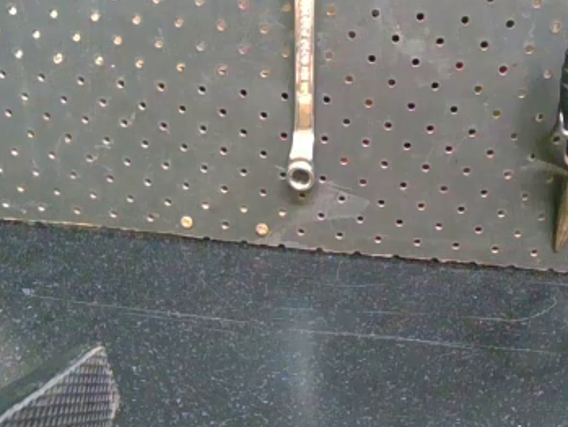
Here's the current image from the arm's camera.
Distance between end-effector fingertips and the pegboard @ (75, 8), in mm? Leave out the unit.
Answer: 310
